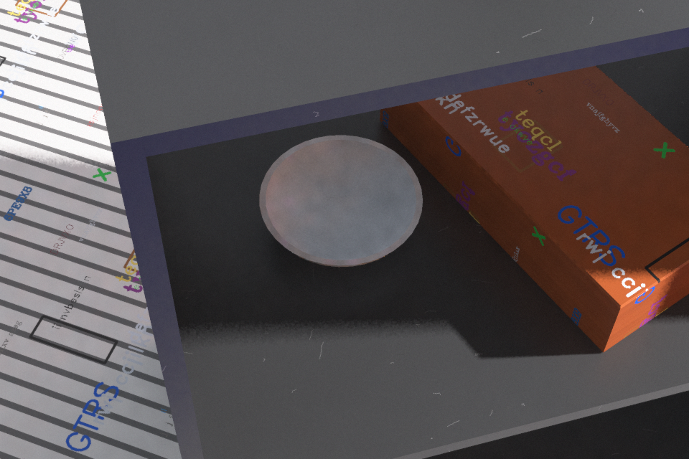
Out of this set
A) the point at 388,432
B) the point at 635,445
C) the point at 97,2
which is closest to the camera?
the point at 97,2

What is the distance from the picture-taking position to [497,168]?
1.792 ft

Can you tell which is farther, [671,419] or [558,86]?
[671,419]

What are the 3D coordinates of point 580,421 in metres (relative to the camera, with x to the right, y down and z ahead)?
(0.155, 0.126, 0.776)

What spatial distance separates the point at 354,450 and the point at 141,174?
0.760ft

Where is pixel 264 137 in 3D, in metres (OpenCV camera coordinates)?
(-0.041, -0.047, 0.606)

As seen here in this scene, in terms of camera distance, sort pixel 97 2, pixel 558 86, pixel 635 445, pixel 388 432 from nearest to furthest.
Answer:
pixel 97 2, pixel 388 432, pixel 558 86, pixel 635 445

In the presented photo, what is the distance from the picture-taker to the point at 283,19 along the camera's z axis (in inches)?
12.72

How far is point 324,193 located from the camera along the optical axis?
580 mm

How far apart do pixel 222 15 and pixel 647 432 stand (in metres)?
0.539

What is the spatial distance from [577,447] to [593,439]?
0.042 ft

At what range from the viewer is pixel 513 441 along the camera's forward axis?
30.19 inches

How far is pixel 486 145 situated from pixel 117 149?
0.284 metres

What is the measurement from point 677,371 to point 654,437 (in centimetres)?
25.6

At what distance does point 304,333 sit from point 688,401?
0.355 m

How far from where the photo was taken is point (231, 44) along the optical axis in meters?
0.317

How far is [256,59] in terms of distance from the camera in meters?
0.314

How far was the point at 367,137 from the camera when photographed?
1.990ft

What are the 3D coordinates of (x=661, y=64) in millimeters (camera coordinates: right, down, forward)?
(171, -89, 639)

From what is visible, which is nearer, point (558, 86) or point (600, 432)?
point (558, 86)

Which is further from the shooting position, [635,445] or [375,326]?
[635,445]

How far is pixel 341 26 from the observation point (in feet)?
1.056

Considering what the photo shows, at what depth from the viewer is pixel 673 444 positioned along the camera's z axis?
76.7cm
